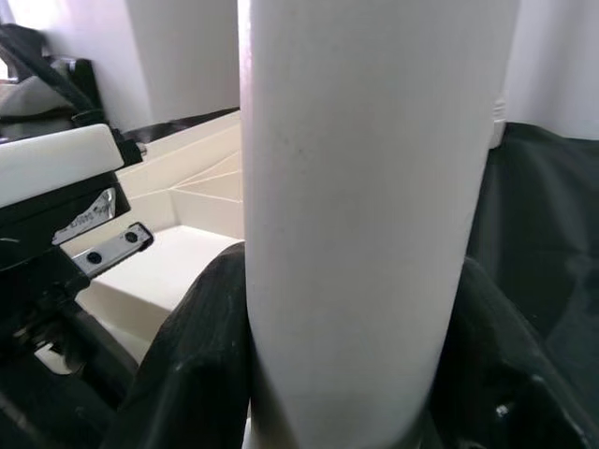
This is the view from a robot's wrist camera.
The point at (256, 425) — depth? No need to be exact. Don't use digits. sixty-eight millimetres
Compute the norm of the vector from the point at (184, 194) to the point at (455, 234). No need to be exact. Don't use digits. three hundred twenty-three millimetres
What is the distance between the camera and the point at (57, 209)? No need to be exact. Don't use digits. one hundred nine millimetres
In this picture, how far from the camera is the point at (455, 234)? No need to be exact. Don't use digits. fifty-six millimetres
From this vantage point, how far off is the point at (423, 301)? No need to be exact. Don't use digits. fifty-six millimetres
